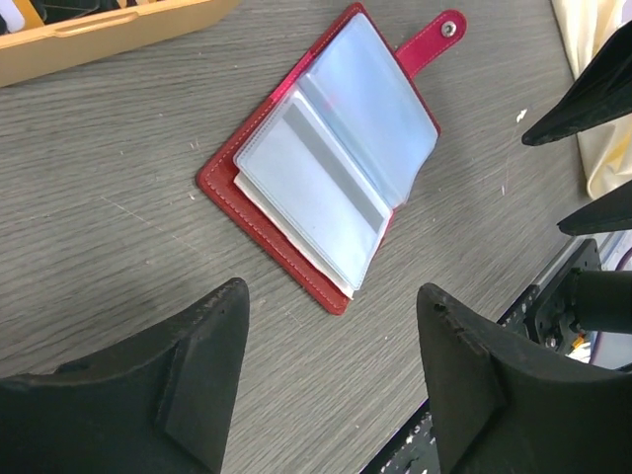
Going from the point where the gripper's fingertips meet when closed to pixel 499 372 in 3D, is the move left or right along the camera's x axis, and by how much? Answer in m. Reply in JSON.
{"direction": "right", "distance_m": 0.026}

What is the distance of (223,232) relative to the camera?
19.4 centimetres

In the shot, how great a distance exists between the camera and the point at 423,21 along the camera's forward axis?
30.3 centimetres

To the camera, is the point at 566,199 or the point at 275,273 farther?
the point at 566,199

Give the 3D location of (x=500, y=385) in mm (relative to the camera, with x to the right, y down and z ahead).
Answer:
(31, 25, 70)

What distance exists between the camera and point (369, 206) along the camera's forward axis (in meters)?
0.241

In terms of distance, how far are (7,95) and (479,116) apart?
31.6 centimetres

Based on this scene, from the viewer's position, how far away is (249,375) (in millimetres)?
197

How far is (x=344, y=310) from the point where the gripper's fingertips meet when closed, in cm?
8.4

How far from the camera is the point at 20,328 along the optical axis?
0.473 ft

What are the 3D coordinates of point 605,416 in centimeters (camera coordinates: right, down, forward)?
(3.4, 2.1, 4.7)

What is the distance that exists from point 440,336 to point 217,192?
0.386 ft

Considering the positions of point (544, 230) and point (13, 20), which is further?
point (544, 230)

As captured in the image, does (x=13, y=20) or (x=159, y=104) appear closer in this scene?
(x=13, y=20)

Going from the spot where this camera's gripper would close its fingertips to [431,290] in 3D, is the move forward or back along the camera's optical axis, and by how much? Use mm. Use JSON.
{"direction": "back", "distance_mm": 19}

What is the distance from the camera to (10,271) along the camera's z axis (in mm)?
144

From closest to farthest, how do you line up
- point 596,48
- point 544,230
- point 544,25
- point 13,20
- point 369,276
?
point 13,20 → point 369,276 → point 544,230 → point 544,25 → point 596,48

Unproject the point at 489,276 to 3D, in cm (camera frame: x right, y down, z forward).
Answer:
(14.2, 3.3, 34.2)

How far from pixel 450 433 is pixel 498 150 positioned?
0.317 meters

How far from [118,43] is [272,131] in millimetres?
72

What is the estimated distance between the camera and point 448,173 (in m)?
0.313

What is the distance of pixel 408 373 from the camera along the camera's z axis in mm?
270

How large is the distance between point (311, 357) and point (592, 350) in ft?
1.296

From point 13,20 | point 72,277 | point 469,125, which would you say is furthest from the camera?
point 469,125

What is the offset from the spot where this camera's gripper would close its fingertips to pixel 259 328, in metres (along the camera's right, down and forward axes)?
(-0.032, 0.024, 0.053)

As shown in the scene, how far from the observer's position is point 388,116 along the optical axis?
0.253 metres

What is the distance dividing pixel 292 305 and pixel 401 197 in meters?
0.095
